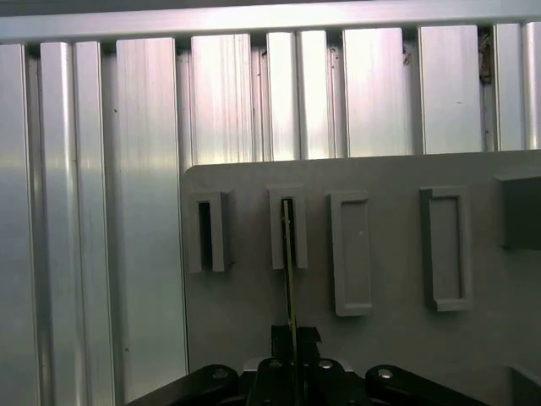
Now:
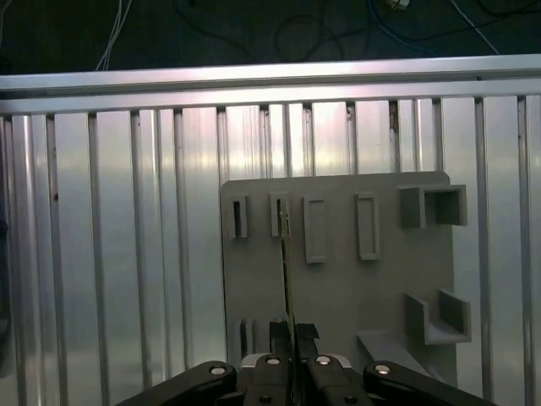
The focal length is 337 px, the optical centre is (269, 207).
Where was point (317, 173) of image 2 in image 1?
[352, 154]
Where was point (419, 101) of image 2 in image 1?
[532, 25]
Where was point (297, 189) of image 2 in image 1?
[317, 180]
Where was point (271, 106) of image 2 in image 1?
[271, 35]
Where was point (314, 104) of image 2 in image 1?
[345, 32]
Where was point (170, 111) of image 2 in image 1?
[94, 45]
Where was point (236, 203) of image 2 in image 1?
[203, 205]
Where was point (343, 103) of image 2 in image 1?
[397, 31]
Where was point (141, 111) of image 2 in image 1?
[44, 44]
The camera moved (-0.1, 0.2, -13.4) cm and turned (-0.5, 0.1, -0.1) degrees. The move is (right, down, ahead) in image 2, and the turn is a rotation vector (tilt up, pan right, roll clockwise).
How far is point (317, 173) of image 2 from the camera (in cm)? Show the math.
Match in image 1: (352, 154)
Lens distortion: small
Without the rotation = (352, 154) rotated by (0.5, -0.1, 0.1) degrees = (352, 151)
Shift in x = 352 - 317 = 35 px
Pixels from centre = 352 - 269 = 83 px
Depth = (focal length * move right - pixels from centre * move ahead) / shift = (337 * (-0.1) - 83 * (-13.4)) / 35 = (-33.7 - (-1112.2)) / 35 = 1078.5 / 35 = 30.8 cm
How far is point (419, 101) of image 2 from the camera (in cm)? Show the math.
Match in image 1: (532, 25)
Lens distortion: small
Without the rotation = (532, 25) rotated by (0.5, -0.1, 0.1) degrees = (533, 22)
Shift in x = 533 - 419 = 114 px
Pixels from centre = 533 - 269 = 264 px
Depth = (focal length * move right - pixels from centre * move ahead) / shift = (337 * (-0.1) - 264 * (-13.4)) / 114 = (-33.7 - (-3537.6)) / 114 = 3503.9 / 114 = 30.7 cm
